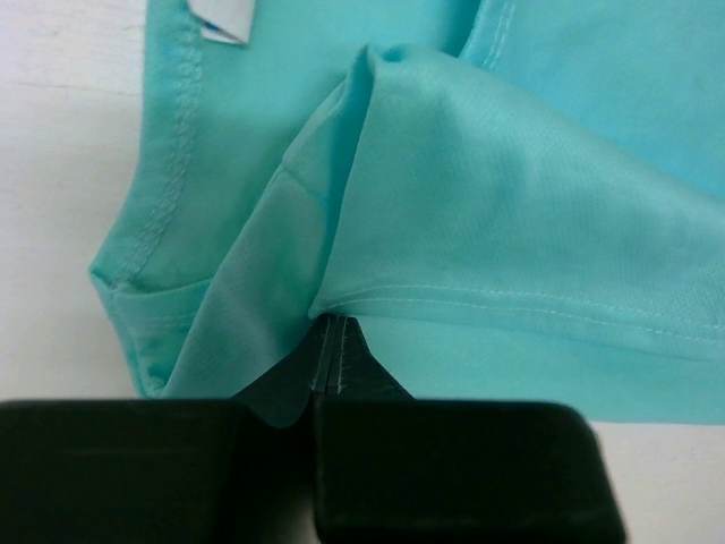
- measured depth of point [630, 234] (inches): 6.0
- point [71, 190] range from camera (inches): 4.8
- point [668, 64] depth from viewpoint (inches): 5.5
